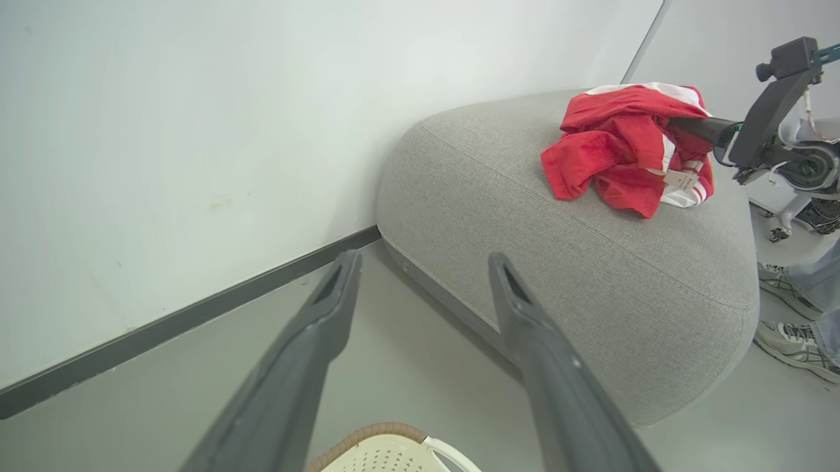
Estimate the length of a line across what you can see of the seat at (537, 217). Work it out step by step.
Actual size ≈ 52.0 cm
Edges: (402, 136), (749, 345)
Size in pixels = √((749 − 402)² + (345 − 136)²) = 405 px
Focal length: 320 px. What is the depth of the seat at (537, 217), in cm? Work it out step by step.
Distance = focal length × actual size / size in pixels = 320 × 52.0 / 405 = 41.1 cm
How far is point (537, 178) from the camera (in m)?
0.42
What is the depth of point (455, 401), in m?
0.53
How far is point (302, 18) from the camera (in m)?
0.36
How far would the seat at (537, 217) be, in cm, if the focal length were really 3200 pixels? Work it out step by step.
Distance = focal length × actual size / size in pixels = 3200 × 52.0 / 405 = 410.9 cm
